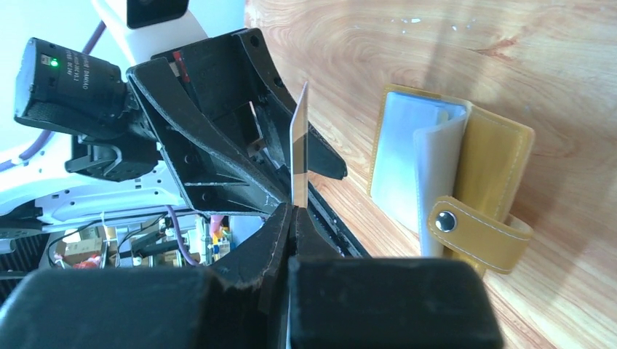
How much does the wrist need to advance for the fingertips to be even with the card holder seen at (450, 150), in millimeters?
43 millimeters forward.

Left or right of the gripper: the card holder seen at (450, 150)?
The answer is right.

